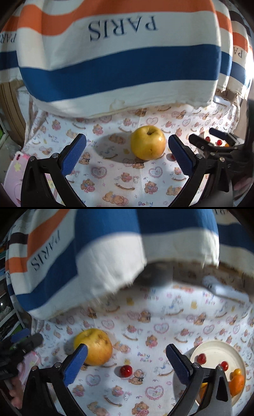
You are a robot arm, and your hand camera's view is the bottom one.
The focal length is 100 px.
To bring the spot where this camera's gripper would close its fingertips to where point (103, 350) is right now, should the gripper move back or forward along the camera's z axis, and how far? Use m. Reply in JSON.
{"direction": "forward", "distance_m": 0.053}

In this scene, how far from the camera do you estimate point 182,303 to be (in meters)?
0.167

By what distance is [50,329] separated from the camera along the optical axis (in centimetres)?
30.4

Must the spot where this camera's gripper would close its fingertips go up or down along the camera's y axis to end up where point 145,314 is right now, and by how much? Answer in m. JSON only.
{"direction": "up", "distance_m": 0.040}

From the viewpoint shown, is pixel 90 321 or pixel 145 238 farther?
pixel 90 321

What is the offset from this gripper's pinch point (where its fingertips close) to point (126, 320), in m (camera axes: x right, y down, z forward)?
(-0.002, -0.027, 0.096)

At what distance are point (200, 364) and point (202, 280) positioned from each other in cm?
21.8

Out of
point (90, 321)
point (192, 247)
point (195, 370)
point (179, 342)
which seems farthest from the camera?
point (90, 321)

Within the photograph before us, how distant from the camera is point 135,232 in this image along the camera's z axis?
82 millimetres

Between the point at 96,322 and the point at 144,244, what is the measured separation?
21.5 cm

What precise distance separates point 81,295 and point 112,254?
0.091 meters

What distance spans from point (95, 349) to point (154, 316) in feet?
0.451

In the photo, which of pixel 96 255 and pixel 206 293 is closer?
pixel 96 255

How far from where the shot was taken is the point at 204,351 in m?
0.172

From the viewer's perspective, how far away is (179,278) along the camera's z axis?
22.2 cm

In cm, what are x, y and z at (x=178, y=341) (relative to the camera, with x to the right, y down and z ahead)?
(13.0, 6.3, 21.6)

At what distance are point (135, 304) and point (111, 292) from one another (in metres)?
0.113

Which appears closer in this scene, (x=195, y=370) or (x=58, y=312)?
(x=195, y=370)

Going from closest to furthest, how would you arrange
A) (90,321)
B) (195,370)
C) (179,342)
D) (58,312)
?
(195,370) → (58,312) → (179,342) → (90,321)

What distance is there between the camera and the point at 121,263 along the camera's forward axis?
7.6 centimetres

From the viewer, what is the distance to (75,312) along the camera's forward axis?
0.254 m

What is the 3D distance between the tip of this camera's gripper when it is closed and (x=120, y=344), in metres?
0.127

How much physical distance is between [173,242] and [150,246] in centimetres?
3.5

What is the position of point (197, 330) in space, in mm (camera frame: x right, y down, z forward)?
(171, 35, 192)

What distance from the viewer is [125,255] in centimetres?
7.6

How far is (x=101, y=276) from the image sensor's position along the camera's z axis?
77mm

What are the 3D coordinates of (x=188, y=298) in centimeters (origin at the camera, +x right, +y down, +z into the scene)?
(11.9, -3.5, 16.0)
